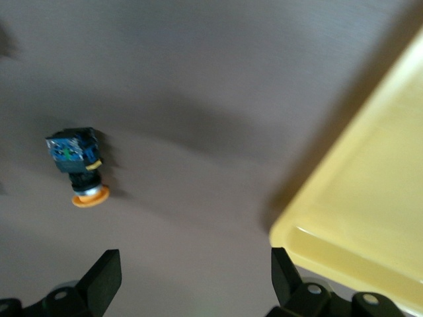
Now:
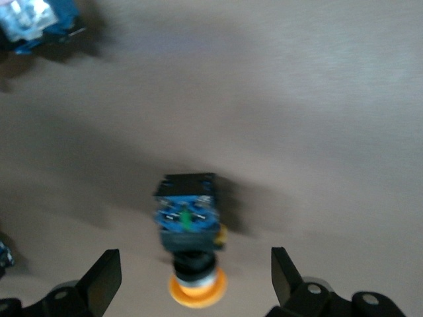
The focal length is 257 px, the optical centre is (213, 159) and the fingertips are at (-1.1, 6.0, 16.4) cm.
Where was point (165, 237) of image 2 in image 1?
[57, 164]
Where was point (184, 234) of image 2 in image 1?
[67, 162]
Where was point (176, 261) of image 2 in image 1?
[71, 180]
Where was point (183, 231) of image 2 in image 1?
[66, 160]
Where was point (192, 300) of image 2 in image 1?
[84, 203]
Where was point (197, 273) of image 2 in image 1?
[84, 186]
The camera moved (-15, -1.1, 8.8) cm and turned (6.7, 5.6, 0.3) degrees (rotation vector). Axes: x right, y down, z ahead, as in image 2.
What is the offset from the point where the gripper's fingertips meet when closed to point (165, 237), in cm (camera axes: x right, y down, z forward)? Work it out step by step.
Match in image 1: (57, 164)
Lens distortion: small
Without the rotation = (57, 164) rotated by (-6.7, -5.6, -0.3) degrees = (19, 197)
Parallax in x = 19 - 165 = -146 px
Pixels from centre = 19 - 213 = -194 px
Depth = (focal length * move right - pixels from centre * move ahead) / parallax = (257 * (-15) - (-194) * 8.8) / (-146) = (-3855 - (-1707.2)) / (-146) = -2147.8 / (-146) = 14.7 cm
Right of the camera = (x - centre x) * depth / focal length = (165 - 213) * 14.7 / 257 = -2.7 cm
Down from the camera = (y - centre y) * depth / focal length = (237 - 159) * 14.7 / 257 = 4.5 cm
Offset = (right, down, depth) - fingertips = (-2.7, 4.5, 14.7) - (-1.1, 6.0, 16.4) = (-1.6, -1.5, -1.7) cm
Between the fingers? maybe
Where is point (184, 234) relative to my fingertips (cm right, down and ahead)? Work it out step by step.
Match in image 1: (67, 162)
Lens distortion: small
Without the rotation = (67, 162) rotated by (-6.7, -5.6, -0.3) degrees = (30, 194)
Parallax in x = 30 - 184 = -154 px
Pixels from centre = 30 - 213 = -183 px
Depth = (focal length * move right - pixels from centre * move ahead) / parallax = (257 * (-15) - (-183) * 8.8) / (-154) = (-3855 - (-1610.4)) / (-154) = -2244.6 / (-154) = 14.6 cm
Right of the camera = (x - centre x) * depth / focal length = (184 - 213) * 14.6 / 257 = -1.6 cm
Down from the camera = (y - centre y) * depth / focal length = (234 - 159) * 14.6 / 257 = 4.3 cm
Offset = (right, down, depth) - fingertips = (-1.6, 4.3, 14.6) - (-1.1, 6.0, 16.4) = (-0.5, -1.7, -1.8) cm
Between the fingers? no
